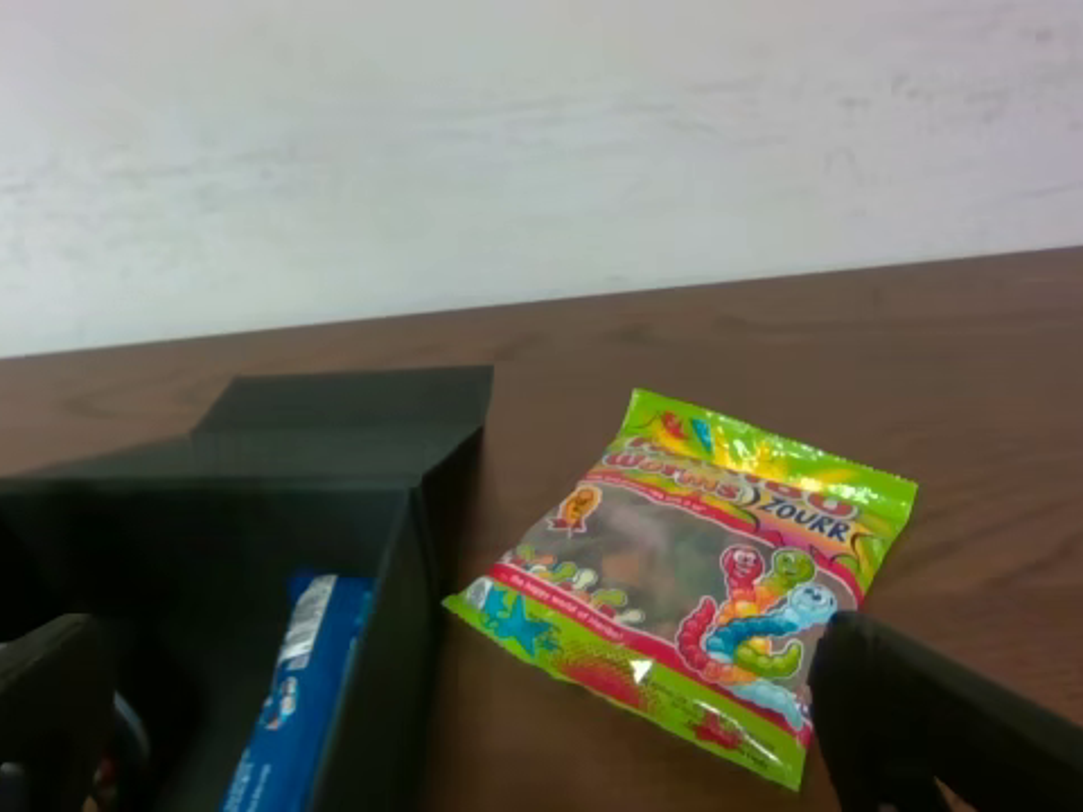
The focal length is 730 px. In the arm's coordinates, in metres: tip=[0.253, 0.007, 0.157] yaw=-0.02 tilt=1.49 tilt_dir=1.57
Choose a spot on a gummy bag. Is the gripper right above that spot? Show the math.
Gummy bag: at (666, 594)
Spot straight below the gripper: below the image
Offset right in the image ≈ 0.062 m
Offset up in the image ≈ 0.148 m
Image right, in the arm's axes = (cos(yaw), sin(yaw)) = (cos(-0.02), sin(-0.02)) = (1.000, -0.020)
Image up, in the arm's axes = (-sin(yaw), cos(yaw)) = (0.020, 1.000)
Move = offset right * image right + offset up * image up = 0.062 * (1.000, -0.020) + 0.148 * (0.020, 1.000) = (0.065, 0.147) m
Target = tip + move = (0.253, 0.007) + (0.065, 0.147) = (0.318, 0.154) m
Distance to move = sqrt(0.065^2 + 0.147^2) = 0.161 m
Lined up (within 0.02 m)? 0.161 >= 0.02, so no
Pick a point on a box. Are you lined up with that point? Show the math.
Box: at (154, 537)
Spot straight below the gripper: below the image
Offset right in the image ≈ -0.149 m
Offset up in the image ≈ 0.181 m
Image right, in the arm's axes = (cos(yaw), sin(yaw)) = (cos(-0.02), sin(-0.02)) = (1.000, -0.020)
Image up, in the arm's axes = (-sin(yaw), cos(yaw)) = (0.020, 1.000)
Move = offset right * image right + offset up * image up = -0.149 * (1.000, -0.020) + 0.181 * (0.020, 1.000) = (-0.145, 0.184) m
Target = tip + move = (0.253, 0.007) + (-0.145, 0.184) = (0.108, 0.191) m
Distance to move = sqrt((-0.145)^2 + 0.184^2) = 0.234 m
Lined up (within 0.02 m)? 0.234 >= 0.02, so no
